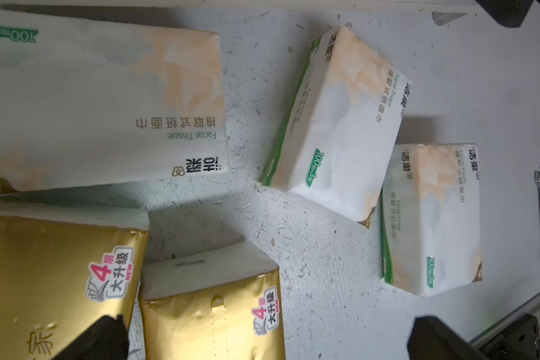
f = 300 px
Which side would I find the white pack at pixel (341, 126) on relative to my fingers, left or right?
right

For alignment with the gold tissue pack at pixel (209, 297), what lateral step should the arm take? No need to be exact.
0.03 metres to the left

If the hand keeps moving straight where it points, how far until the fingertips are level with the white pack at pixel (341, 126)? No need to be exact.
approximately 0.16 metres

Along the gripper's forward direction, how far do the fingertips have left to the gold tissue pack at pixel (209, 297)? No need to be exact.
approximately 0.06 metres

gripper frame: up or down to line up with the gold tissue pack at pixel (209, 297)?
down

